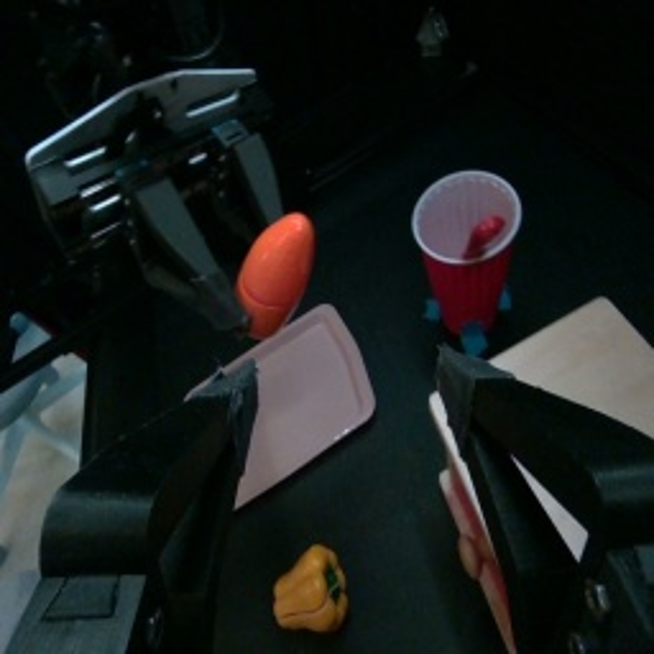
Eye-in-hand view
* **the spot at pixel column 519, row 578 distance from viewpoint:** 0.100 m.
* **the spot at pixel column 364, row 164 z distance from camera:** 0.669 m.
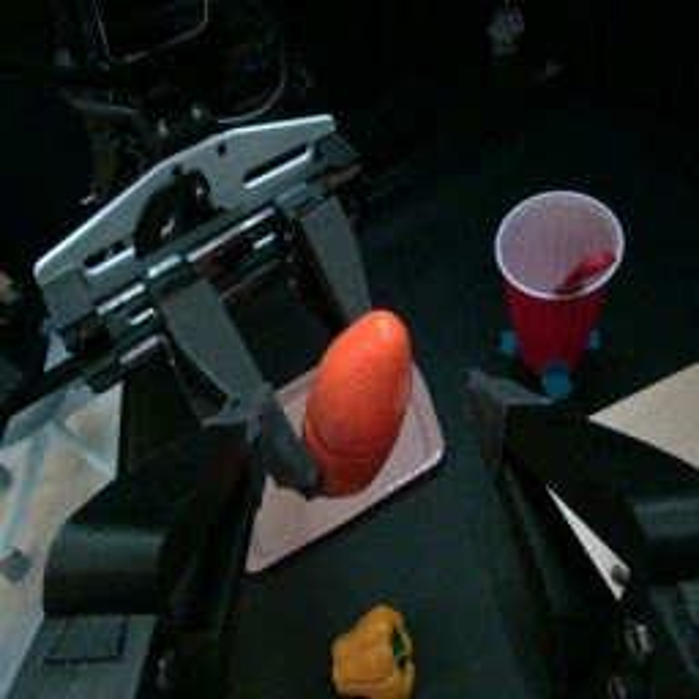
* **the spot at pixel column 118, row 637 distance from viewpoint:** 0.068 m.
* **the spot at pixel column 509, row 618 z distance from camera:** 0.319 m.
